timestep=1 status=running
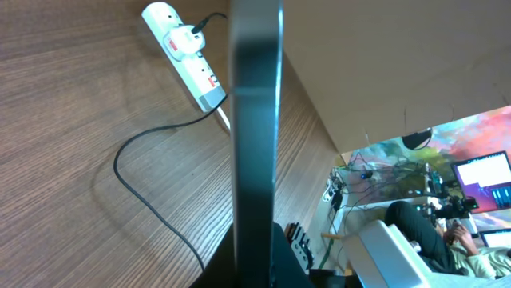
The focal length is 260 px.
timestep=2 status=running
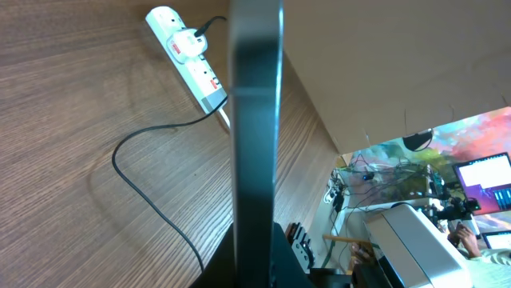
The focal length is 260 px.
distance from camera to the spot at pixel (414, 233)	110 mm
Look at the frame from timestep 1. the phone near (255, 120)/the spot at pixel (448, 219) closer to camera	the phone near (255, 120)
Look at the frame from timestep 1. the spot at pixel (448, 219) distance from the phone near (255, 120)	2075 mm
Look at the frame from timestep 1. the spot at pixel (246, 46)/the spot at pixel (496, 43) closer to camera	the spot at pixel (246, 46)
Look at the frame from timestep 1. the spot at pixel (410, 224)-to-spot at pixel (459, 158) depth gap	495 mm
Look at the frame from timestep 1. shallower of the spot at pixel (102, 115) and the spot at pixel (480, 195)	the spot at pixel (102, 115)
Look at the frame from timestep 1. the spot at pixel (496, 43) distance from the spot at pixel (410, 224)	1306 mm
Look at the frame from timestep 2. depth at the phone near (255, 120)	50 mm
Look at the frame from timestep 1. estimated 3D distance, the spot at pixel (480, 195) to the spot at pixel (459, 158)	332 mm
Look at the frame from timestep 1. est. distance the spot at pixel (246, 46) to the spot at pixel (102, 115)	373 mm
